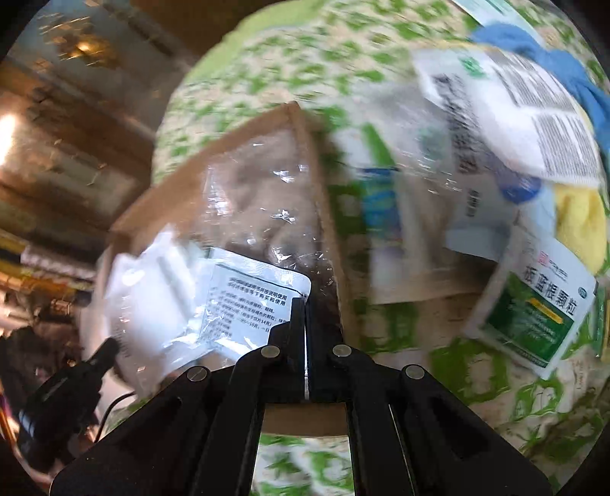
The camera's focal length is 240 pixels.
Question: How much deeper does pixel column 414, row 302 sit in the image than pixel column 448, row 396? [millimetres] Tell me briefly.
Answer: Roughly 64 mm farther from the camera.

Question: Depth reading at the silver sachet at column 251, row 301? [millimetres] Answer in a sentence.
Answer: Its depth is about 135 mm.

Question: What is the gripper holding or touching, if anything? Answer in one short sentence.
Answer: It seems to be touching or gripping the edge of a white packet with printed text.

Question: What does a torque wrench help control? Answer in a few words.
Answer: How tightly a bolt is fastened

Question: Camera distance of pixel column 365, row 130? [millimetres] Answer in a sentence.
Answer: It's about 150 mm away.

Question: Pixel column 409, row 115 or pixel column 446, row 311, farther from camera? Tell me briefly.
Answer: Pixel column 409, row 115, by depth.

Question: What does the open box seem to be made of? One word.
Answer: Cardboard

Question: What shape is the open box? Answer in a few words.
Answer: Roughly rectangular

